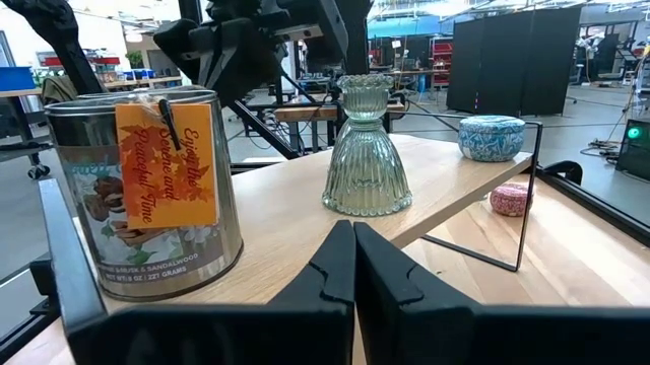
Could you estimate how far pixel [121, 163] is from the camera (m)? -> 0.126 m
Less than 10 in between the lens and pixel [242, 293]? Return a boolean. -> true
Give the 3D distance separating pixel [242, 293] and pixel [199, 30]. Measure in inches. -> 10.2 in
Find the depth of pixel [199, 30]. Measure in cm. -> 30.9 cm
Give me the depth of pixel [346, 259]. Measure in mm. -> 77 mm
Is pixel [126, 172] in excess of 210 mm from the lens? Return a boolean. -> false
